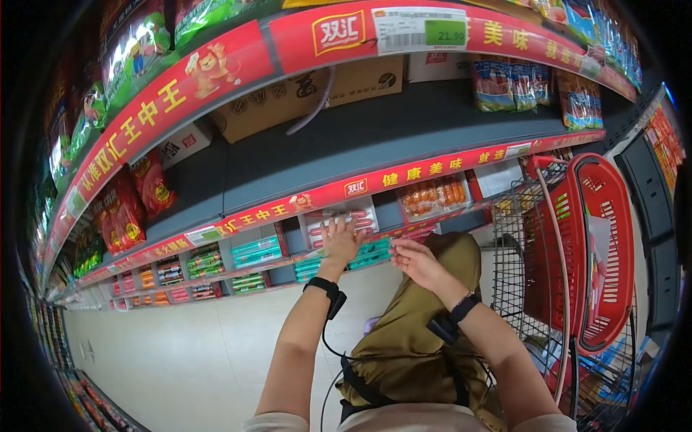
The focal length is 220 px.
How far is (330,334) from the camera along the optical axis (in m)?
0.90

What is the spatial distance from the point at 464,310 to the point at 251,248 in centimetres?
57.2

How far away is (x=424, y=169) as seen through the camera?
342 millimetres

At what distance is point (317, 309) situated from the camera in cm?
37.1

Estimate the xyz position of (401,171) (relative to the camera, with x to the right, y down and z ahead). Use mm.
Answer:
(74, -69, 337)

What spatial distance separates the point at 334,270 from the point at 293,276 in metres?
0.45

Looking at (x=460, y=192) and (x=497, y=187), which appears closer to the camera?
(x=460, y=192)

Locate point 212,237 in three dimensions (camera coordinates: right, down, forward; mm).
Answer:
(-260, 39, 347)

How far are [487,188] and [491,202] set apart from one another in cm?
4.8

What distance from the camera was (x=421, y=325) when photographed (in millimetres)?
400

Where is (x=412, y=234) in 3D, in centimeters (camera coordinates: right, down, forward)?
(22.6, 7.1, 83.2)

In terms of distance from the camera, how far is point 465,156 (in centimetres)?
33.7

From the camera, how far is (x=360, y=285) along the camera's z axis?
3.166 ft

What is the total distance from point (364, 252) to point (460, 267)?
43.7cm

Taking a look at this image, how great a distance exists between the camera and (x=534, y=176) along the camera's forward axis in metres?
0.37

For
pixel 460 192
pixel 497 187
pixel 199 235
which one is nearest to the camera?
pixel 199 235

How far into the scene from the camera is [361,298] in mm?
968

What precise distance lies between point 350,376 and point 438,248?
0.37 meters

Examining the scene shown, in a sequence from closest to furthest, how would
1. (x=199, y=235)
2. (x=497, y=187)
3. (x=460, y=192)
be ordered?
(x=199, y=235) → (x=460, y=192) → (x=497, y=187)

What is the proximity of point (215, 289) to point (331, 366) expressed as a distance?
2.064 feet

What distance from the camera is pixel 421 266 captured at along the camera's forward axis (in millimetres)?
421
